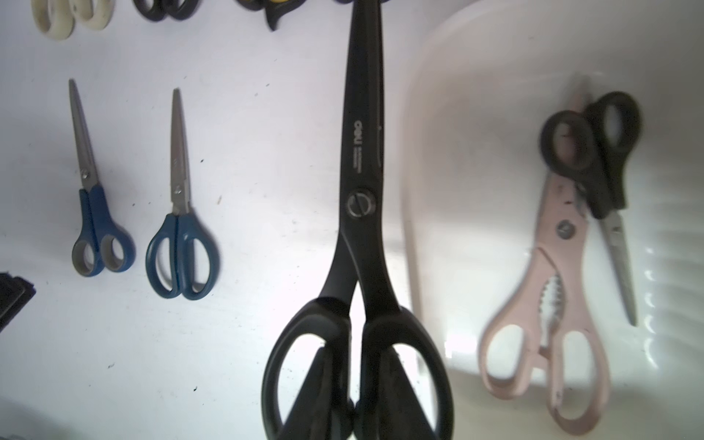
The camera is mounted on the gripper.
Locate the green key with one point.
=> I'd need a view that shows the green key, and this one doesn't.
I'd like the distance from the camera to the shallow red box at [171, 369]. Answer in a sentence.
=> I can't see the shallow red box here.
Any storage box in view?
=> yep
